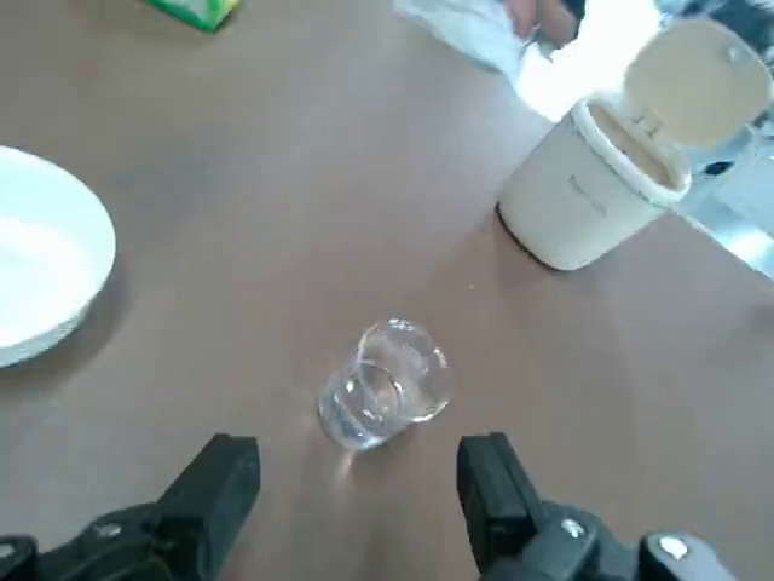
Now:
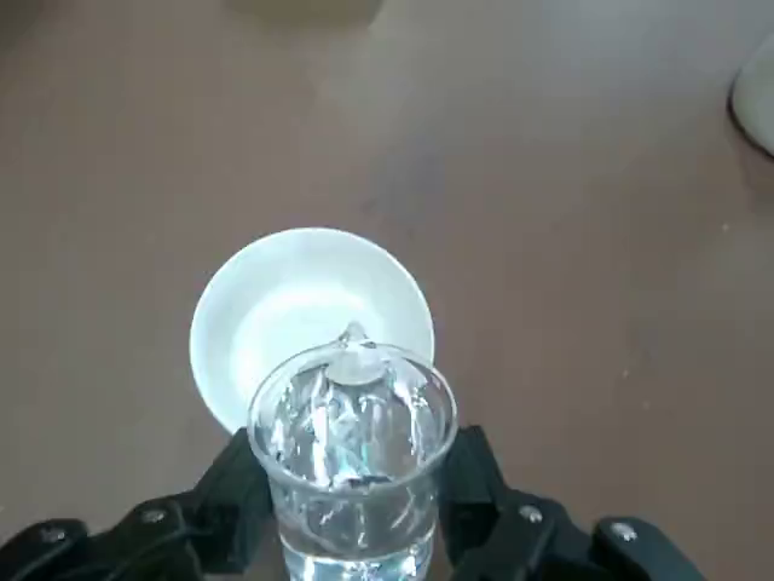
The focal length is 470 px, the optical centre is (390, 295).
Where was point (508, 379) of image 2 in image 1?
[209, 359]
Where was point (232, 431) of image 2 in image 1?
out of view
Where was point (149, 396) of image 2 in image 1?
out of view
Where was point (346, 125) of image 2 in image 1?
[130, 111]
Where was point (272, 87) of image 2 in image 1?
[63, 59]
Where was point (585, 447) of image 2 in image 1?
[272, 439]
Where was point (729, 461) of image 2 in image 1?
[420, 480]
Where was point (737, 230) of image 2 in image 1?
[480, 291]
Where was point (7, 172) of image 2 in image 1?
out of view
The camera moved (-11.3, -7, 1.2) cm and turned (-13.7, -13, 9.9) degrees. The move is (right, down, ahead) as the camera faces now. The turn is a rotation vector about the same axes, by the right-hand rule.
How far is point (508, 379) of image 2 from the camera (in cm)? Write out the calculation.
Match in image 1: (209, 359)
Lens distortion: small
With the camera's turn undone = (209, 359) rotated by (13.7, 13, -9.9) degrees = (328, 265)
Shift in x = 328 - 508 = -180 px
Pixels from centre = 328 - 390 = -62 px
Depth = (focal length * move right - pixels from centre * move ahead) / shift = (470 * (-11.3) - (-62) * 1.2) / (-180) = (-5311 - (-74.4)) / (-180) = -5236.6 / (-180) = 29.1 cm
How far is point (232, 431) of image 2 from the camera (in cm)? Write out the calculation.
Match in image 1: out of view, so can't triangulate
Depth: about 20.7 cm
